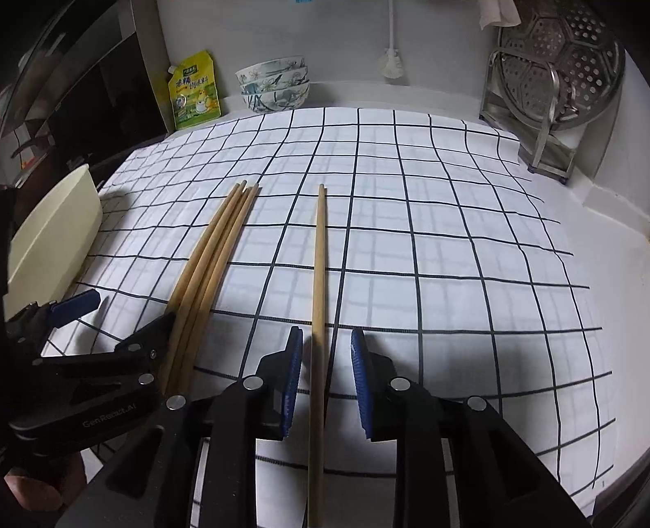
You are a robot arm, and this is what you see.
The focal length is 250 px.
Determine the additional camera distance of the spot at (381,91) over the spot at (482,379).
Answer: 28.5 cm
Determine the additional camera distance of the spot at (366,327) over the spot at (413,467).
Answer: 9.1 cm
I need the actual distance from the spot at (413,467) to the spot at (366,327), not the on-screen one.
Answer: 9.2 cm
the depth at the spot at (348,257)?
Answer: 16.5 cm
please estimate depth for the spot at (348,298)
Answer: 14.5 cm
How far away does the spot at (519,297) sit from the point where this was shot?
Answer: 13.1 cm
